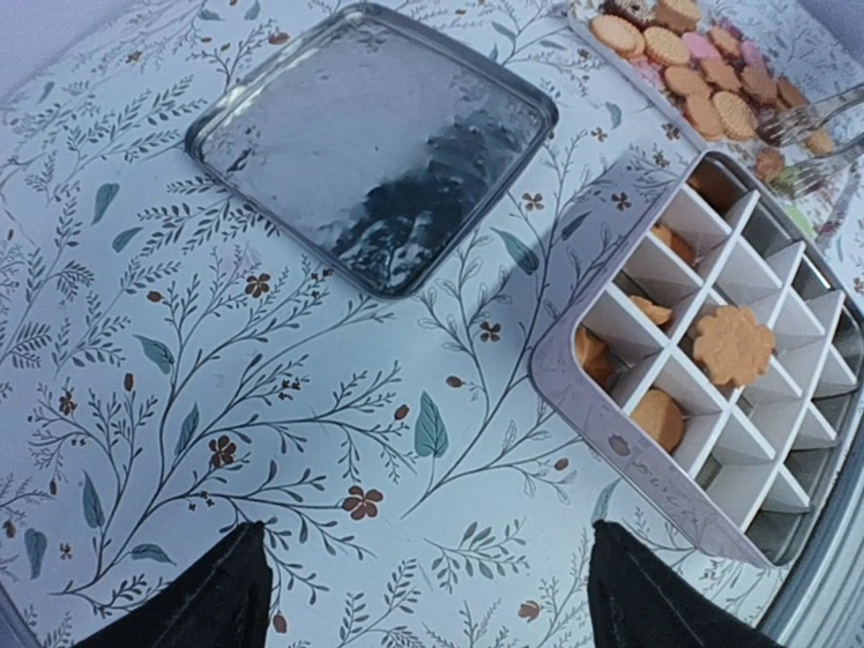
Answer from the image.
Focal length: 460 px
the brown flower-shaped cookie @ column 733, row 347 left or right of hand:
Right.
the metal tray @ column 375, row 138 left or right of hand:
Left.
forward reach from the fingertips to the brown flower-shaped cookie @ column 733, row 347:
4 inches.
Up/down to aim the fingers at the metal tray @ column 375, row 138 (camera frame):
Up.
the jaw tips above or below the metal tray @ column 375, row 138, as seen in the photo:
Below.
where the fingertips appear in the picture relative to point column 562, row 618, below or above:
Above.
